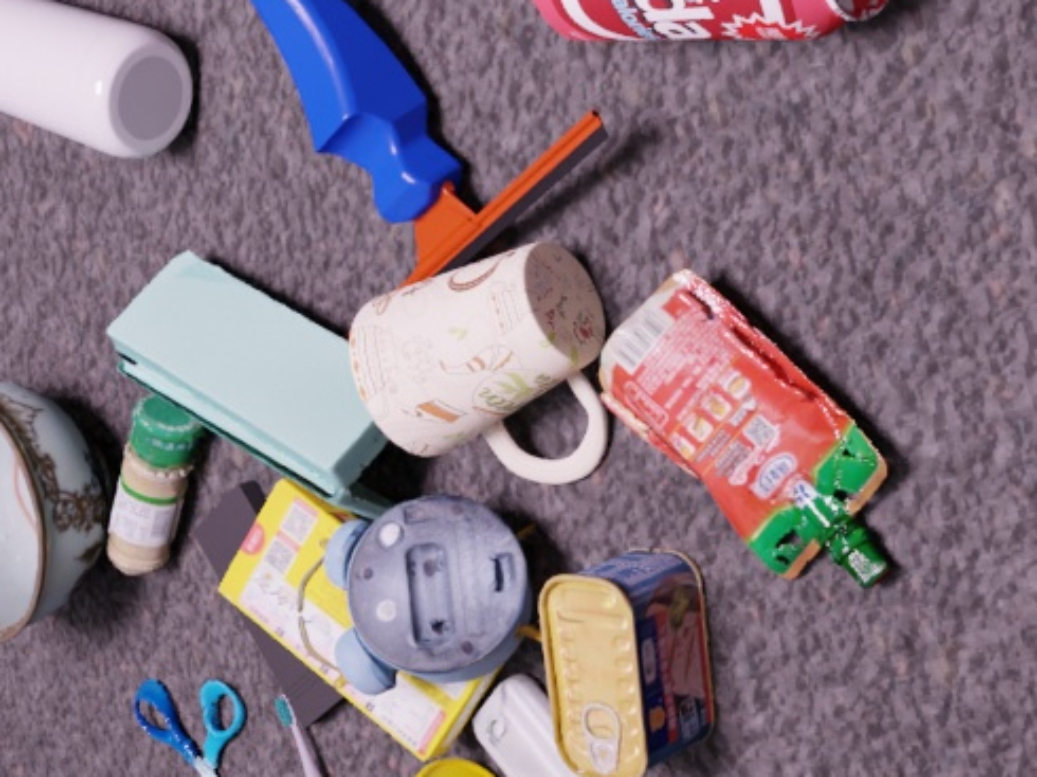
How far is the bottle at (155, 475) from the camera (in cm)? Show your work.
Edge pixels: (174, 403), (126, 574)
Actual size ≈ 10.3 cm
Size in the image = √((174 − 126)² + (574 − 403)²) = 178 px
Focal length ≈ 1940 px
Depth = focal length × actual size / size in the image = 1940 × 10.3 / 178 = 112.3 cm
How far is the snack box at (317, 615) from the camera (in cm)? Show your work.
Edge pixels: (251, 522), (458, 736)
Actual size ≈ 15.5 cm
Size in the image = √((458 − 251)² + (736 − 522)²) = 298 px
Depth = focal length × actual size / size in the image = 1940 × 15.5 / 298 = 100.9 cm
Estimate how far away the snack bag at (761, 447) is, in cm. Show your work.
Edge pixels: (630, 314), (885, 571)
Actual size ≈ 15.5 cm
Size in the image = √((885 − 630)² + (571 − 314)²) = 362 px
Depth = focal length × actual size / size in the image = 1940 × 15.5 / 362 = 83.1 cm
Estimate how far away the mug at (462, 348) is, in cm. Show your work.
Edge pixels: (348, 338), (606, 338)
Actual size ≈ 12.0 cm
Size in the image = 606 − 348 = 258 px
Depth = focal length × actual size / size in the image = 1940 × 12.0 / 258 = 90.2 cm
